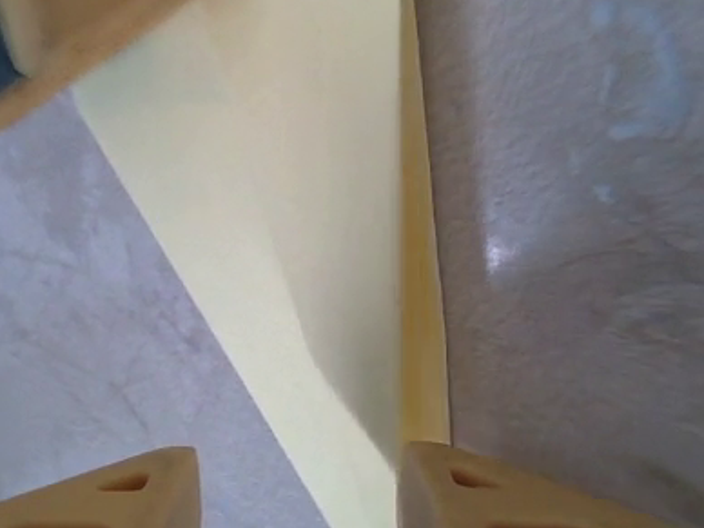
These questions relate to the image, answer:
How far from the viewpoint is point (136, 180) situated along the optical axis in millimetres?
146

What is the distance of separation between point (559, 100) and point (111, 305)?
12.7 cm

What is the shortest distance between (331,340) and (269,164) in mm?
30

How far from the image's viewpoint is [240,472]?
0.487 feet

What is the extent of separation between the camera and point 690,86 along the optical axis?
69 millimetres

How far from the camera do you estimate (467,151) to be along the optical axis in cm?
8.8

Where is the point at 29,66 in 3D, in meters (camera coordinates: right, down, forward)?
(-0.037, -0.023, 0.079)

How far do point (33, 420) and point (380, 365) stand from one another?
175 millimetres

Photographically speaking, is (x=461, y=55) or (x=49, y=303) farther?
(x=49, y=303)

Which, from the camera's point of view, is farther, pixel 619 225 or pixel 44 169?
pixel 44 169

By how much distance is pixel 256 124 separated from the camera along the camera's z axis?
0.375ft

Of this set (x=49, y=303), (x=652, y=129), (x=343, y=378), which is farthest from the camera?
(x=49, y=303)

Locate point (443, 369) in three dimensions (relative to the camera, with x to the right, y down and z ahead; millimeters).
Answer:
(12, 14, 101)

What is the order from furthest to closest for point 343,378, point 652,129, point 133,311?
point 133,311, point 343,378, point 652,129

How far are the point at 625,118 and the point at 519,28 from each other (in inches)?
0.60

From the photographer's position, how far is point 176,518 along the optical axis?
0.080 meters

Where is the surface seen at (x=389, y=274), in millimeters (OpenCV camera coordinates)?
(5, 1, 103)

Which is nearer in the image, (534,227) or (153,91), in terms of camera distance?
(534,227)

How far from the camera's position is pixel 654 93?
71mm

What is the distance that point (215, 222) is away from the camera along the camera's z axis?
0.426 feet

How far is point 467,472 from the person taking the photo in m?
0.085

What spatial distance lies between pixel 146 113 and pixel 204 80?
22 mm

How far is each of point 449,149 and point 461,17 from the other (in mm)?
16
